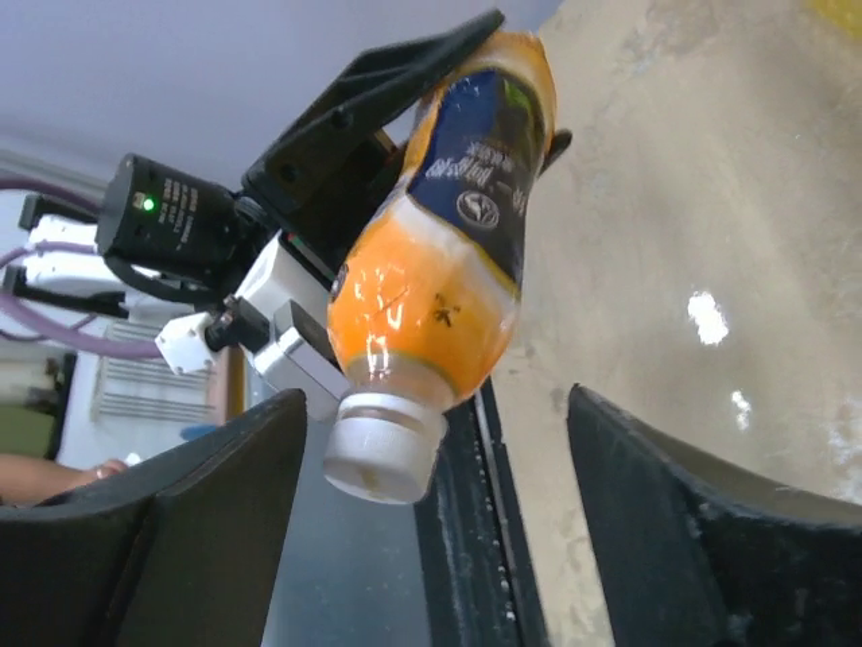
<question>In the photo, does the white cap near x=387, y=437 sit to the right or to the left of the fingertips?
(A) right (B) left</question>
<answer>B</answer>
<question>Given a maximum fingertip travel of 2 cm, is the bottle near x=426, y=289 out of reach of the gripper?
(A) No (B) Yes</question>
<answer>B</answer>
